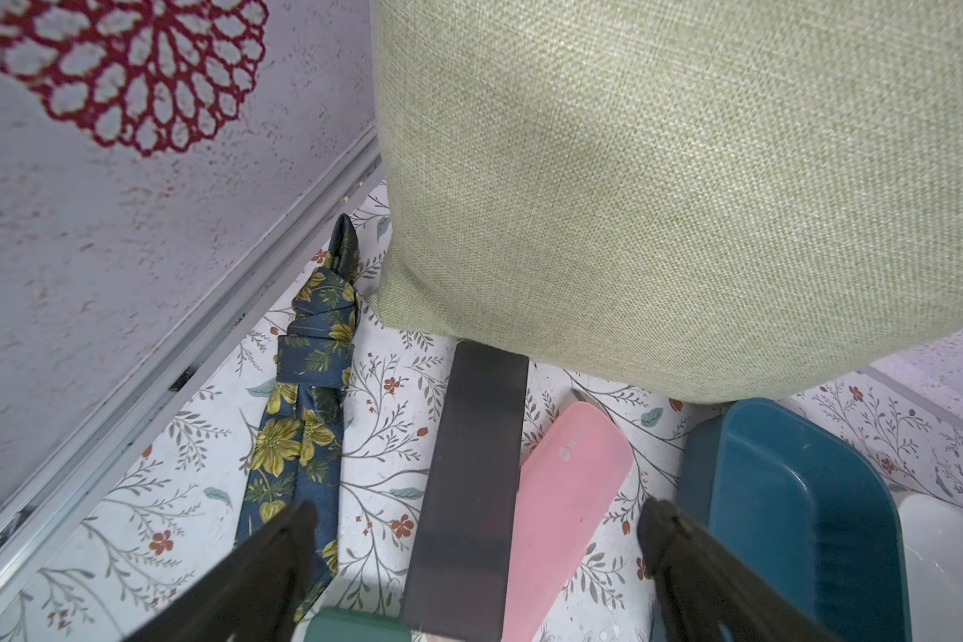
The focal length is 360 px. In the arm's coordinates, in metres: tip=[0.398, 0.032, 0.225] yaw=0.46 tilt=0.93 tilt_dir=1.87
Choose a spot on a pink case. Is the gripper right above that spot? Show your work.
Pink case: pixel (575, 469)
Spot straight below the gripper: (434, 507)
Offset right in the picture: about 0.118 m
Offset up in the picture: about 0.026 m
Picture right, in the arm's axes = (cos(yaw), sin(yaw)) = (cos(0.46), sin(0.46)) = (0.896, 0.444)
Picture up, in the arm's axes = (-sin(yaw), cos(yaw)) = (-0.444, 0.896)
Move = offset right * picture right + offset up * picture up = 0.118 * (0.896, 0.444) + 0.026 * (-0.444, 0.896) = (0.094, 0.076) m
New position = tip + move = (0.398, 0.032) + (0.094, 0.076) = (0.492, 0.108) m
Distance to move = sqrt(0.094^2 + 0.076^2) = 0.121 m
Lined up (within 0.02 m)? 0.121 >= 0.02, so no
